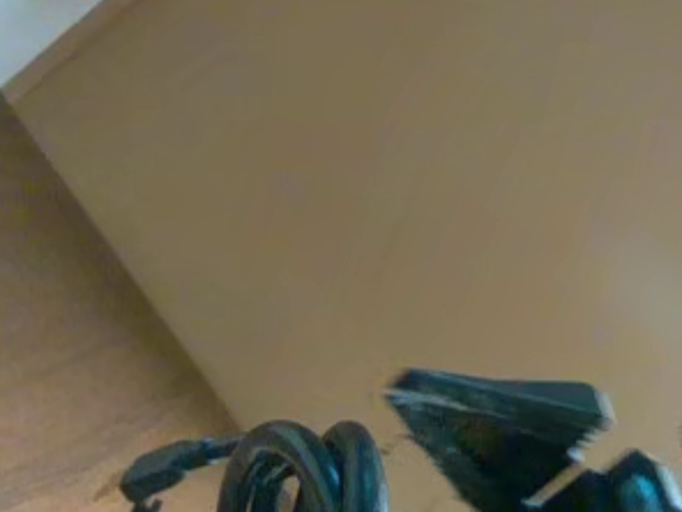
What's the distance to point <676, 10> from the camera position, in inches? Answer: about 29.7 in
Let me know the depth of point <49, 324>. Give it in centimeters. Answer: about 67.8 cm
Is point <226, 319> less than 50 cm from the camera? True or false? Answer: false
